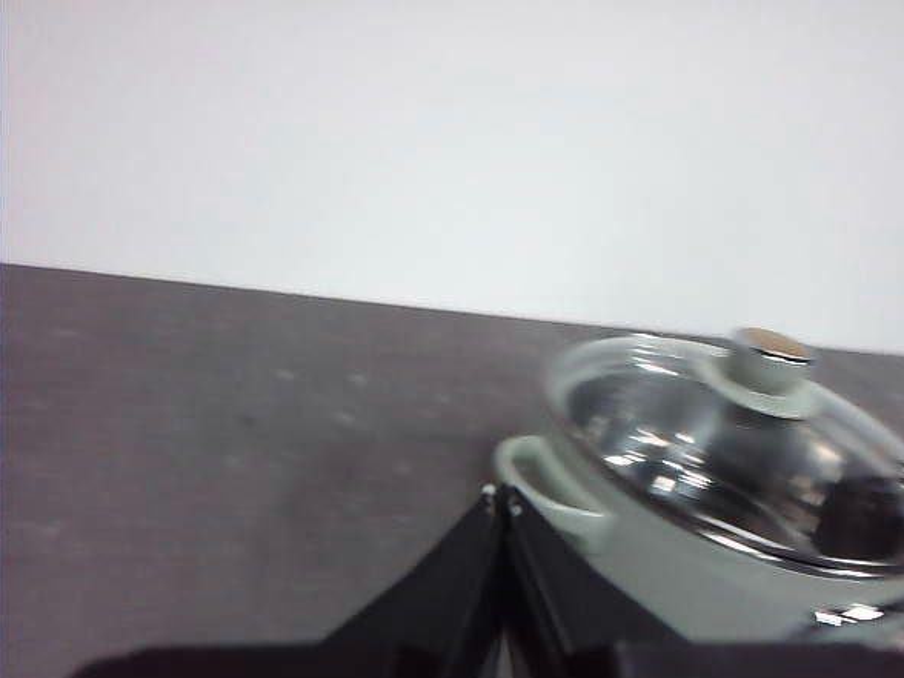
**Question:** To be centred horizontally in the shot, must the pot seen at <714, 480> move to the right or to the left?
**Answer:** left

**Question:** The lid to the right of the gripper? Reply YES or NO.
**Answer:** YES

